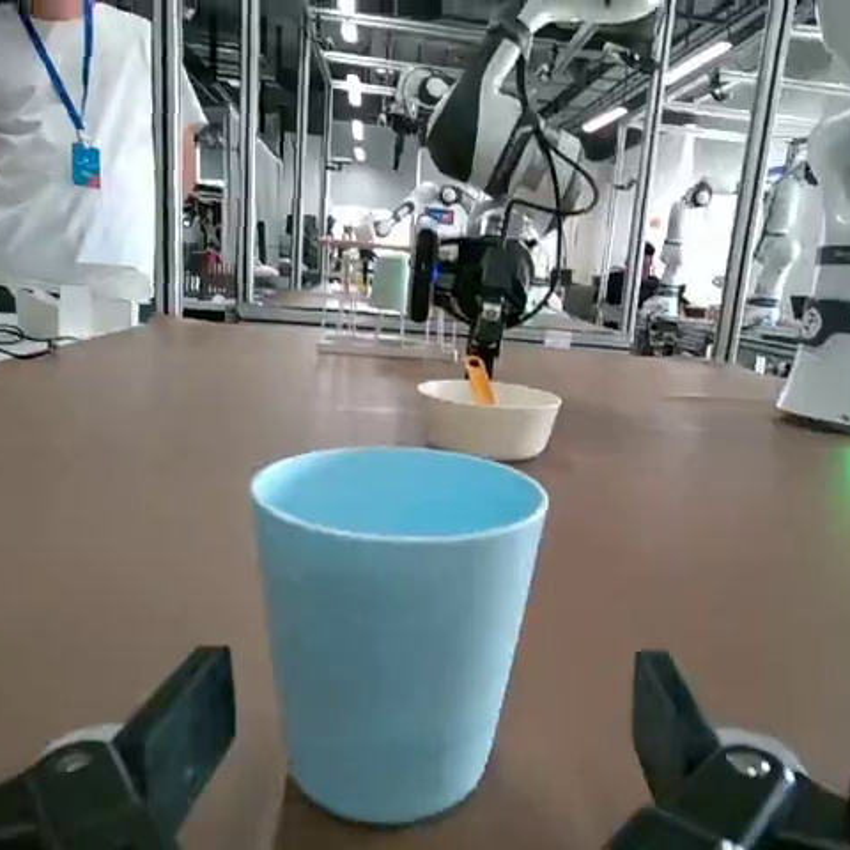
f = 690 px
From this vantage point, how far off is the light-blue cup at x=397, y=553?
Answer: 148 millimetres.
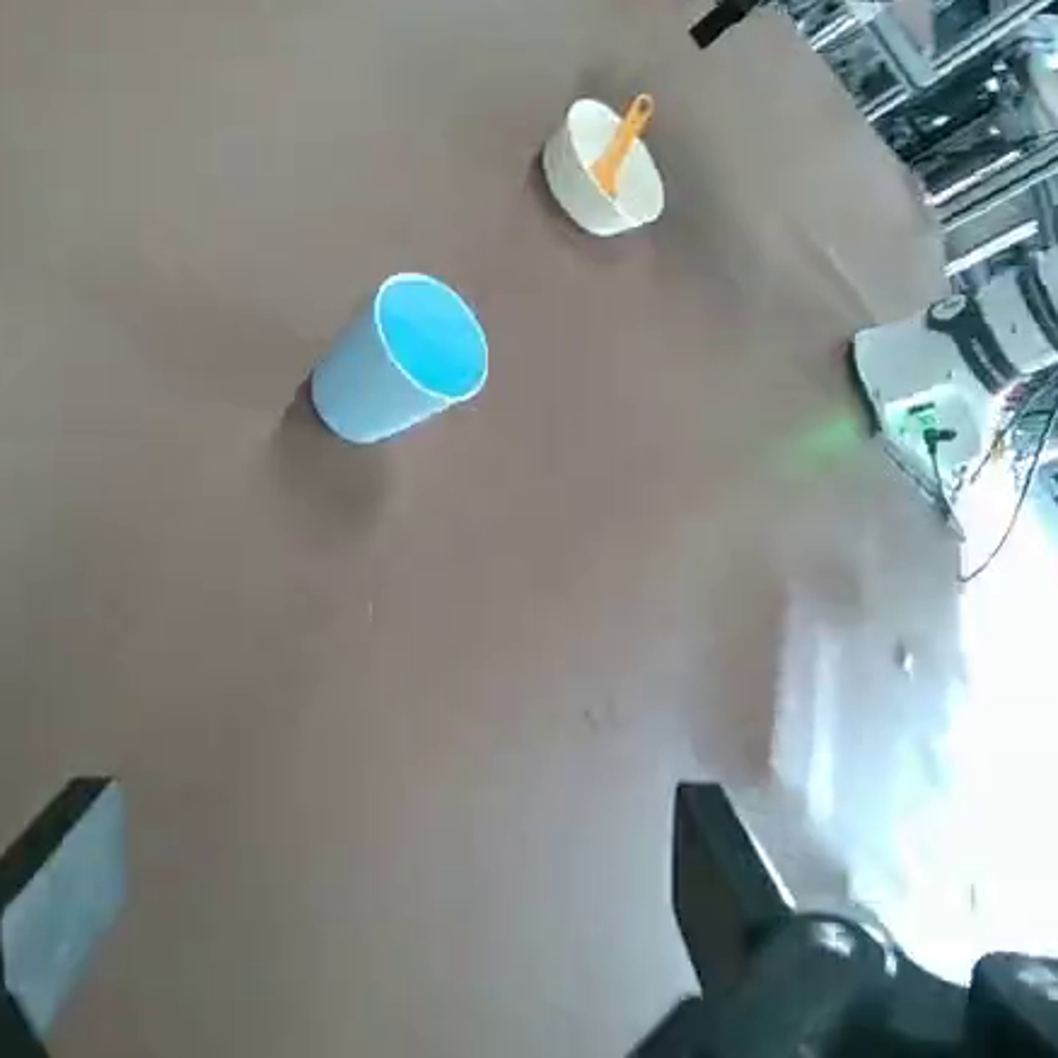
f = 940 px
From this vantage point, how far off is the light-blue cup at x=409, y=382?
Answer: 482 millimetres.
